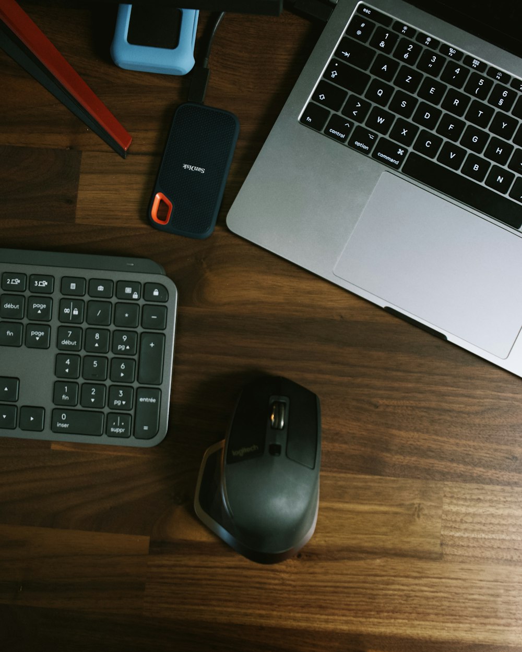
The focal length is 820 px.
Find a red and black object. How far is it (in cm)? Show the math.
Pixel: (193, 171)
Endpoints: (177, 233), (211, 107)
Span in the image = √((211 − 177)² + (233 − 107)²) = 131 px
Actual span ≈ 9.6 cm
Depth = focal length × actual span ÷ span in the image = 820 × 9.6 ÷ 131 = 60.1 cm
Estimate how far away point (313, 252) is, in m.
0.586
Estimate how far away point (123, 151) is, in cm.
60.1
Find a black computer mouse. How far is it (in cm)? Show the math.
Pixel: (265, 471)
Endpoints: (249, 557), (282, 377)
Span in the image = √((282 − 249)² + (557 − 377)²) = 183 px
Actual span ≈ 12.0 cm
Depth = focal length × actual span ÷ span in the image = 820 × 12.0 ÷ 183 = 53.8 cm
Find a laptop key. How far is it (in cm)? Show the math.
Pixel: (389, 153)
Endpoints: (376, 146), (403, 159)
Span in the image = √((403 − 376)² + (159 − 146)²) = 30 px
Actual span ≈ 2.2 cm
Depth = focal length × actual span ÷ span in the image = 820 × 2.2 ÷ 30 = 60.1 cm
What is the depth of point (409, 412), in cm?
58.5
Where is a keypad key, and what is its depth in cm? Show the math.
Pixel: (77, 422)
Endpoints: (51, 419), (102, 424)
Span in the image = √((102 − 51)² + (424 − 419)²) = 51 px
Actual span ≈ 3.6 cm
Depth = focal length × actual span ÷ span in the image = 820 × 3.6 ÷ 51 = 57.9 cm
